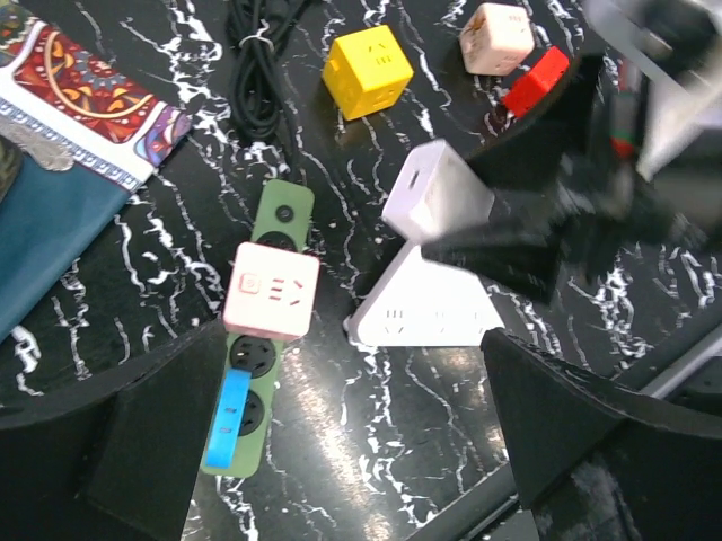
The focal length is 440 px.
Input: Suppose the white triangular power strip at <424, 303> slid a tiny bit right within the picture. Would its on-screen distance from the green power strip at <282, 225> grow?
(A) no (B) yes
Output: B
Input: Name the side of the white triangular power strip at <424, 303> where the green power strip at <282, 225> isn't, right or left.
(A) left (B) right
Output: B
